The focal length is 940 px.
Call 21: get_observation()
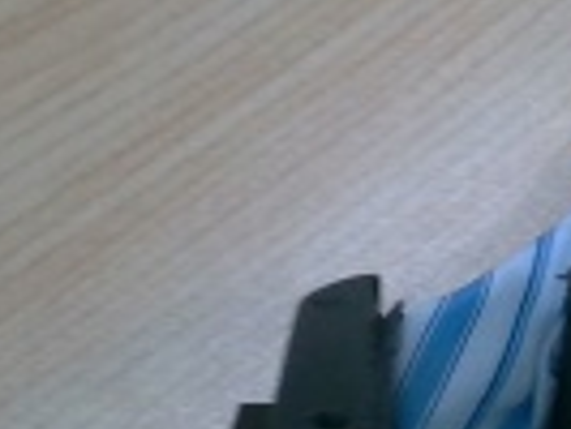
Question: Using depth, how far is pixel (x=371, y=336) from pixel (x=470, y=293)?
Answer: Approx. 0.6 in

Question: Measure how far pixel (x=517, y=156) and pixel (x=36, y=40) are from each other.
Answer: Approx. 2.6 in

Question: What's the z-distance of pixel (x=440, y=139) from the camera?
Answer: Approx. 4.9 in

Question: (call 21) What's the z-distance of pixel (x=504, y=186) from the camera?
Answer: Approx. 4.8 in

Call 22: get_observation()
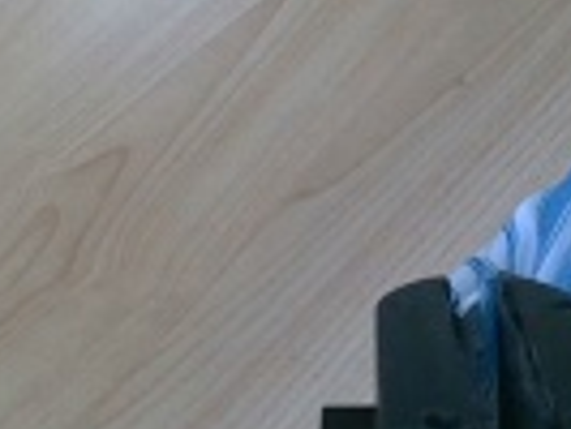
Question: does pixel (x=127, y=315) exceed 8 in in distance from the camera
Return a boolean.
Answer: True

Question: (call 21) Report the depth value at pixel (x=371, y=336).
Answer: Approx. 3.3 in

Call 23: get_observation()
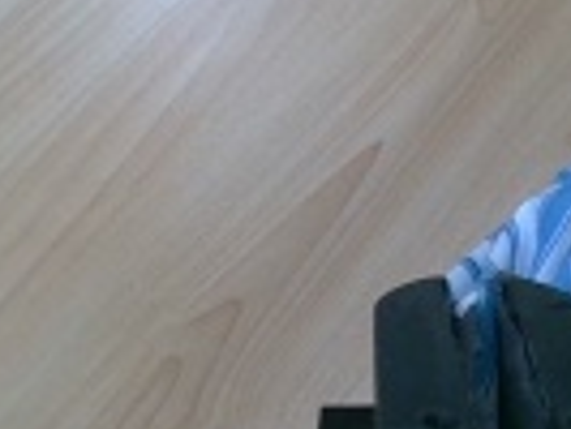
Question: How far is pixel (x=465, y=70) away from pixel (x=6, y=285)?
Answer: Approx. 6.6 in

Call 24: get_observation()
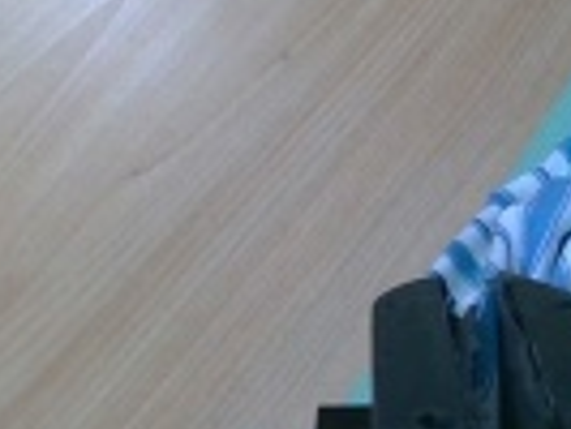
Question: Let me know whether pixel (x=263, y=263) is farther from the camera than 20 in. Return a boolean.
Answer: False

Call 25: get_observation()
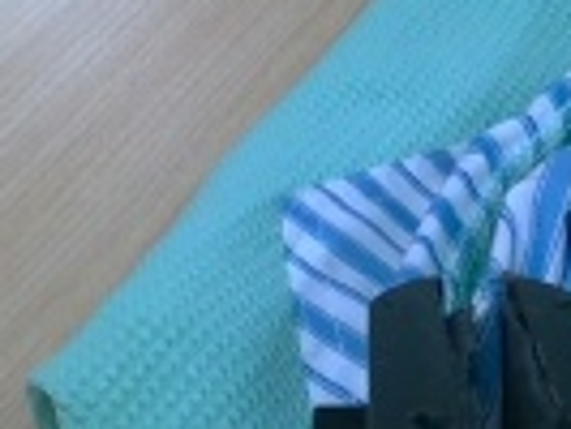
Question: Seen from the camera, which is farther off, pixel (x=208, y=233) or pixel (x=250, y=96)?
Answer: Pixel (x=250, y=96)

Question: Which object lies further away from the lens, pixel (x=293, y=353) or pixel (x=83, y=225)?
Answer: Pixel (x=83, y=225)

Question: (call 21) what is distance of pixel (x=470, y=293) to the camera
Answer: Approx. 3.7 in

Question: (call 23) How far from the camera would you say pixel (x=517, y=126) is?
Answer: Approx. 12.1 in

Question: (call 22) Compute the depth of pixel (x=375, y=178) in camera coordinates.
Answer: Approx. 10.0 in

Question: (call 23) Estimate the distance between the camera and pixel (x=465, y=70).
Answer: Approx. 12.7 in

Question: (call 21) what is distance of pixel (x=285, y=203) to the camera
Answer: Approx. 4.8 in

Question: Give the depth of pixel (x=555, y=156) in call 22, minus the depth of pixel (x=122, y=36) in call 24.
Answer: -2.0 in

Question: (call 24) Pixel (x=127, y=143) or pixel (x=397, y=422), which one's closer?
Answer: Pixel (x=397, y=422)

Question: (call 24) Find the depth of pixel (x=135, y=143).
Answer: Approx. 10.8 in

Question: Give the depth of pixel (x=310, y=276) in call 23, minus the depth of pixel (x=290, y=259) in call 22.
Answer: 1.8 in

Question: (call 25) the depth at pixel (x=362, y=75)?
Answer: Approx. 7.7 in

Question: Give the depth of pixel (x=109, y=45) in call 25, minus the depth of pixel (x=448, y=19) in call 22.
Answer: -1.7 in

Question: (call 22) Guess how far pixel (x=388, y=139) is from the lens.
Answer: Approx. 10.2 in

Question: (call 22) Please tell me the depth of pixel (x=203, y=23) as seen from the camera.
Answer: Approx. 11.3 in

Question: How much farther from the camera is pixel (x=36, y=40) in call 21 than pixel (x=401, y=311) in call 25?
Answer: 1.3 in

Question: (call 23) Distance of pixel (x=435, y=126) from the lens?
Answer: Approx. 12.3 in

